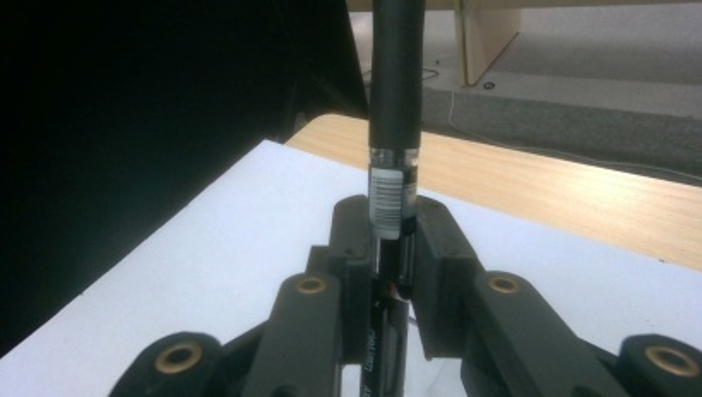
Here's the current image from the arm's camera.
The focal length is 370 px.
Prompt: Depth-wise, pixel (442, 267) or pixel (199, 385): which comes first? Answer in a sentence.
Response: That would be pixel (199, 385).

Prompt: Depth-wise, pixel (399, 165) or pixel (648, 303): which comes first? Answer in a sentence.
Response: That would be pixel (399, 165).

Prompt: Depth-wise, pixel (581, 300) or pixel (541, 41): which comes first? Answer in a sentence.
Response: That would be pixel (581, 300).

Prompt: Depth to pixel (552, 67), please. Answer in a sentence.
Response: Its depth is about 158.1 cm.

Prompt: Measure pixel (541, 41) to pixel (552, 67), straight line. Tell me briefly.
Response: approx 25.9 cm

